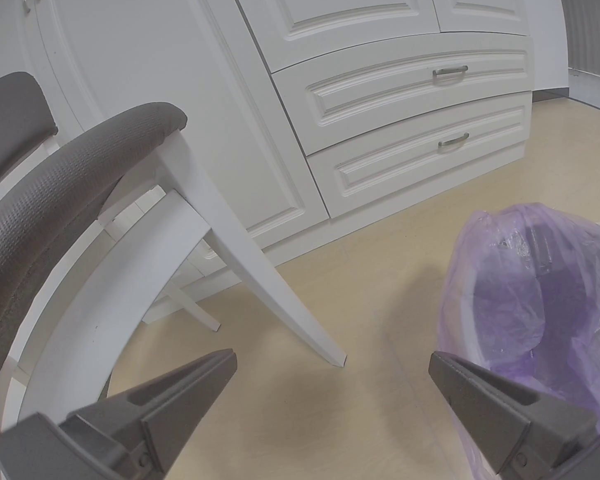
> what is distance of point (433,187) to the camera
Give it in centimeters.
Point (433,187) sits about 55.7 cm away.
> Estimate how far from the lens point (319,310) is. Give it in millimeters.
Its depth is about 472 mm.
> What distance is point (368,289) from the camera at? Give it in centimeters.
I'd estimate 45.8 cm.
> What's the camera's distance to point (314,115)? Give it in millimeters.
It's about 406 mm away.
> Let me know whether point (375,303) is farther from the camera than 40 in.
No
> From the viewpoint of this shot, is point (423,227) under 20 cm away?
No
